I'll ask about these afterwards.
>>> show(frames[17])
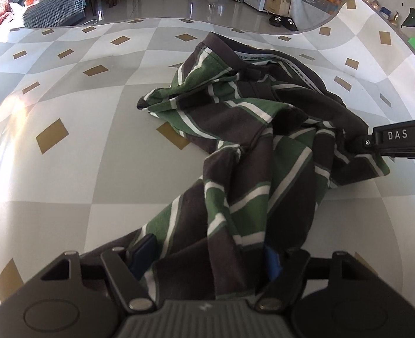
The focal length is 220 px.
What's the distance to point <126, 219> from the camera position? 179 millimetres
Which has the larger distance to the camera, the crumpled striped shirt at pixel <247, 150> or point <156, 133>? point <156, 133>
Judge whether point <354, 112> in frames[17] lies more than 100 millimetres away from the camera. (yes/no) yes
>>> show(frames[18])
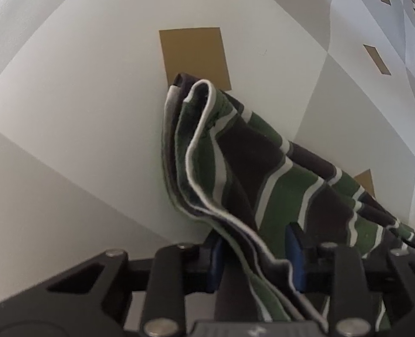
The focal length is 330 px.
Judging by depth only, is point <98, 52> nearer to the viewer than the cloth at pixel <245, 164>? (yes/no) yes
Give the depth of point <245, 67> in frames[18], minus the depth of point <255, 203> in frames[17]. 62 millimetres
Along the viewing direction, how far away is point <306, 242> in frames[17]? 180 millimetres
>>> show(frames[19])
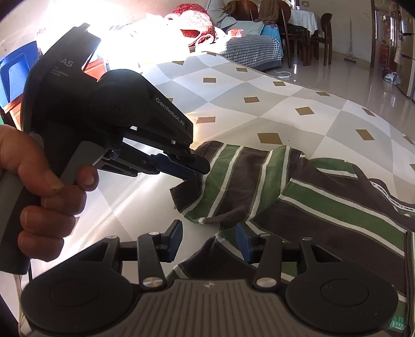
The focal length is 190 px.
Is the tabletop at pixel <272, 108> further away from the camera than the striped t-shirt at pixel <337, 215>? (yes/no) yes
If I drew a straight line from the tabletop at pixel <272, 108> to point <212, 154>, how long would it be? 279 millimetres
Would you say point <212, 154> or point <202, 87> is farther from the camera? point <202, 87>
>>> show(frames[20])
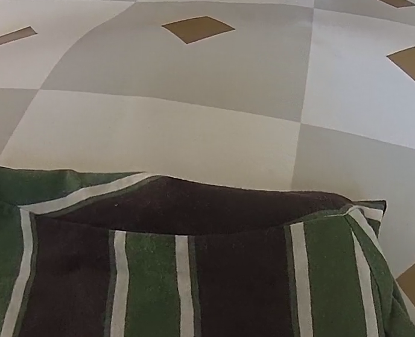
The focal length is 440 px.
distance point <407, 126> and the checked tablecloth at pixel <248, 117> 104 millimetres
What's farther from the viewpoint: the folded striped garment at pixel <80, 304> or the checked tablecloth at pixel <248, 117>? the checked tablecloth
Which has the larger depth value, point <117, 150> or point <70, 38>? point <70, 38>
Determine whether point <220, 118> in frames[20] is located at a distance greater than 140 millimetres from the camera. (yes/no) yes
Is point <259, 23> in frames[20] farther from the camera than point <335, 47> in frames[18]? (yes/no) yes
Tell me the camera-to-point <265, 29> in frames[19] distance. 1440 millimetres
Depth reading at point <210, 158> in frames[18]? 151 millimetres
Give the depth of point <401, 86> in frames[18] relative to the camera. 345 millimetres
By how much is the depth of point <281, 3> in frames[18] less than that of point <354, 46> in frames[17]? 294 millimetres
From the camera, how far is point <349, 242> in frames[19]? 157 millimetres
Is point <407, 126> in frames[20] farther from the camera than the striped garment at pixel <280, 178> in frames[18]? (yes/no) yes
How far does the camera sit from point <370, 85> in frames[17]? 459 millimetres
